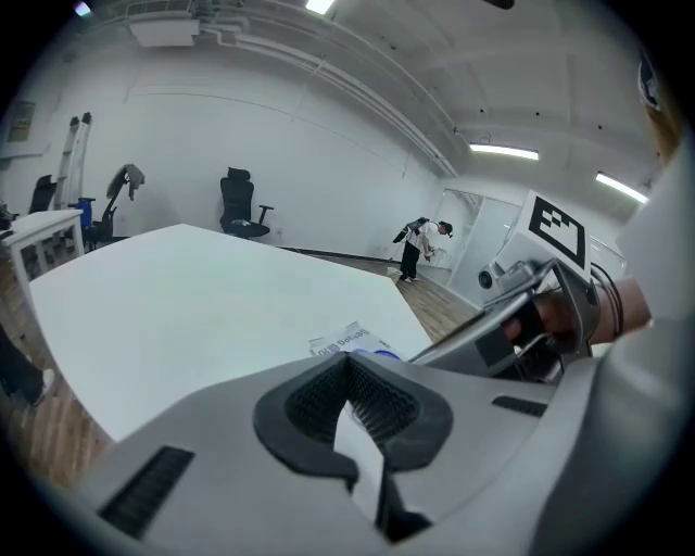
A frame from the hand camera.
far object the black office chair at column 241, row 205 vs point column 375, row 264: point column 375, row 264
far object point column 387, row 124 vs point column 472, row 269: point column 472, row 269
far object point column 429, row 194 vs point column 225, row 151: point column 429, row 194
far object point column 328, row 131 vs point column 436, row 281: point column 436, row 281
